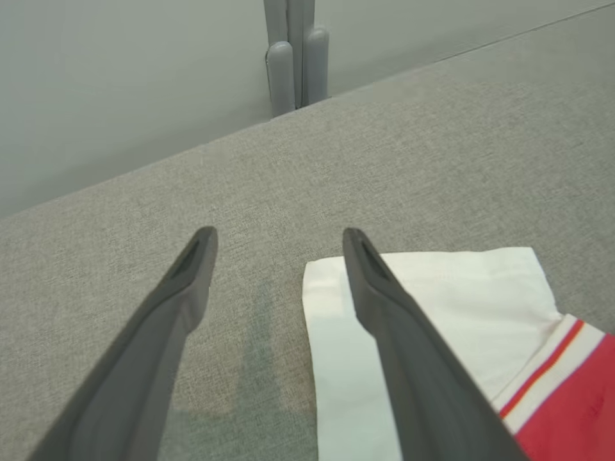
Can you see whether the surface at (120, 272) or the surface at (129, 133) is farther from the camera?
the surface at (129, 133)
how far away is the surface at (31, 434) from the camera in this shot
approx. 0.149 m
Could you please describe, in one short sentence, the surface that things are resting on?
They are resting on a flat, grey, fabric-like surface.
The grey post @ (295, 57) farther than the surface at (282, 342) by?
approx. 0.322 m
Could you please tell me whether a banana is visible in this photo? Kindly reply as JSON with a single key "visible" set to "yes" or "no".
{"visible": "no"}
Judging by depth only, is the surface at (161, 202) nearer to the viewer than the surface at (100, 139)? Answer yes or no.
yes
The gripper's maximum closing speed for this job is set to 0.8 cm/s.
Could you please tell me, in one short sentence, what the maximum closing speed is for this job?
The maximum closing speed is 0.8 cm/s.
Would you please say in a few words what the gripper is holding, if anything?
Nothing; it is open.
